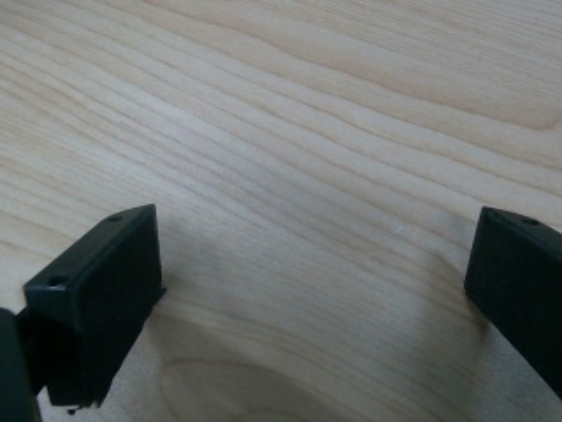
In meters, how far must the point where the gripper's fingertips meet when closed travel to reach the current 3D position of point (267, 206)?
0.01

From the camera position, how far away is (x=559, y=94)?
134mm

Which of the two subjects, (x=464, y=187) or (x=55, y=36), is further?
(x=55, y=36)

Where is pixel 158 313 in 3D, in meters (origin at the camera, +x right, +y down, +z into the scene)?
(-0.032, 0.027, 0.099)

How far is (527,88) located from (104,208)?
14.7 centimetres

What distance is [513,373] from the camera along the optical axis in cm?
9.4

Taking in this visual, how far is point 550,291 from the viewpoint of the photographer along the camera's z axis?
0.07 m

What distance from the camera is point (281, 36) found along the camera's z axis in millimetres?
146

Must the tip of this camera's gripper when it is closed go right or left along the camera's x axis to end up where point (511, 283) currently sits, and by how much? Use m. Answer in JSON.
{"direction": "right", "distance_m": 0.039}

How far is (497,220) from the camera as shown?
0.08 meters

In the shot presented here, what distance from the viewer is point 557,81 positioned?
0.448 feet

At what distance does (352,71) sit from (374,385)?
103mm

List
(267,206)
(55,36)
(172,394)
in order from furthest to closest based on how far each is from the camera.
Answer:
(55,36), (267,206), (172,394)

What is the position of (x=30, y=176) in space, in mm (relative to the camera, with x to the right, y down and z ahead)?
(-78, -11, 117)

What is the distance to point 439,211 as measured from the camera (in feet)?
0.37

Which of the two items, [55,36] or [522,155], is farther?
[55,36]

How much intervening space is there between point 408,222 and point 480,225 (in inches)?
1.05

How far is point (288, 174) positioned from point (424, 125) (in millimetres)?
49

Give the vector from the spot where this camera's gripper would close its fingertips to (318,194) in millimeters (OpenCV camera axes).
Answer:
(4, -11, 2)

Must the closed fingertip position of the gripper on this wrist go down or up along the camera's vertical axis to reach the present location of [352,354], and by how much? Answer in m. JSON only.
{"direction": "down", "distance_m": 0.029}

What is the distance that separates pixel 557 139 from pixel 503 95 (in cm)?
2.3

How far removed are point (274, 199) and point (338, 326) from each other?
0.04 meters

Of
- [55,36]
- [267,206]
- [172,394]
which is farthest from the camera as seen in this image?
[55,36]

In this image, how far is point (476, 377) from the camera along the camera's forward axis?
0.305 feet

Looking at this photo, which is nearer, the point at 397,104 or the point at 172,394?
the point at 172,394

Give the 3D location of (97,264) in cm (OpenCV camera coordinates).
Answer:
(-3.2, 0.9, 6.6)

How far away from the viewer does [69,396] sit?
65mm
